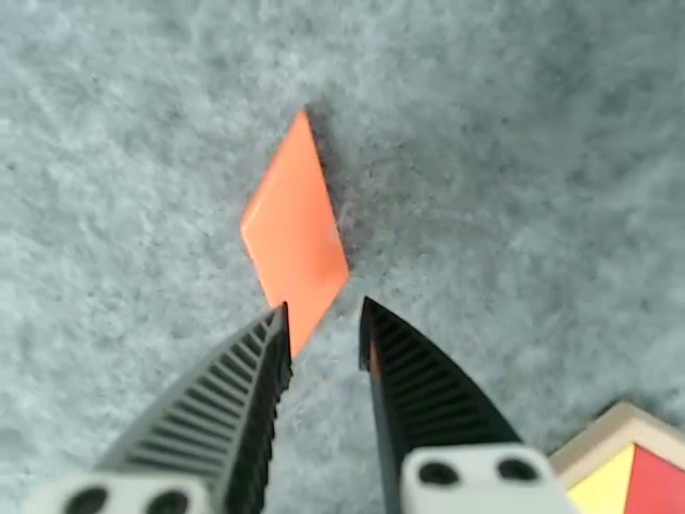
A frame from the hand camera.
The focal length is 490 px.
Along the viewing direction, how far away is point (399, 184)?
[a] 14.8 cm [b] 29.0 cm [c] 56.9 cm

[a] 14.8 cm

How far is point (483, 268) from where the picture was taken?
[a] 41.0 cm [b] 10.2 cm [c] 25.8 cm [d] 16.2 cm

[d] 16.2 cm

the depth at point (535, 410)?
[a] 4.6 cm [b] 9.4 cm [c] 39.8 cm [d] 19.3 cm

[d] 19.3 cm

